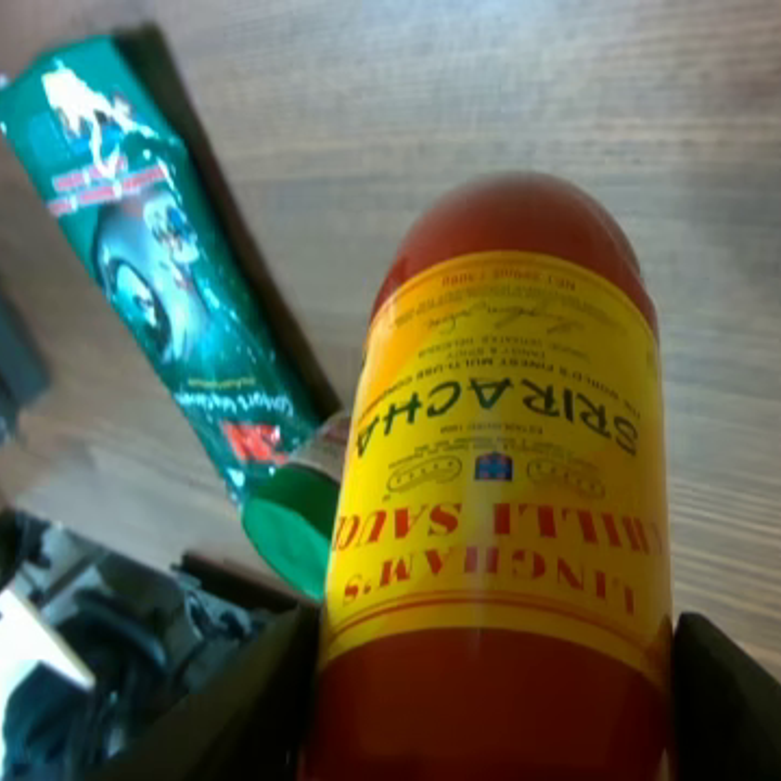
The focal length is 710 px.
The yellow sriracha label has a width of 0.05 m.
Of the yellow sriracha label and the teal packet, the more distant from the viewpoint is the teal packet.
